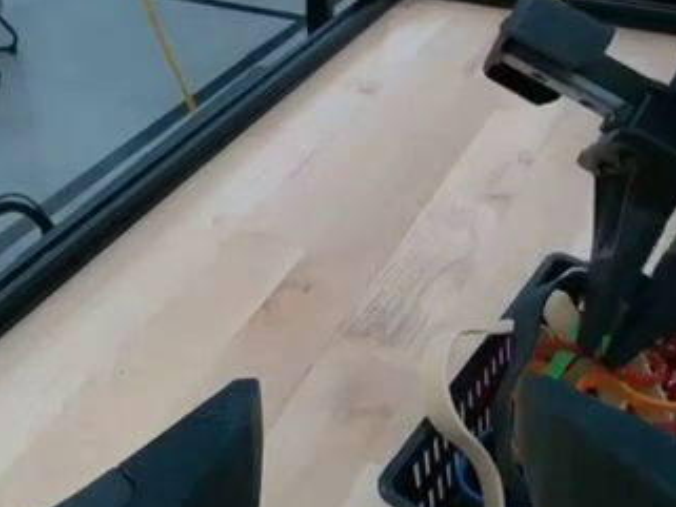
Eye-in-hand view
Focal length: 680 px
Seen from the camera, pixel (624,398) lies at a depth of 24.9 cm.
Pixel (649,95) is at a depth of 22.4 cm.
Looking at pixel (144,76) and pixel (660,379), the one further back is pixel (144,76).
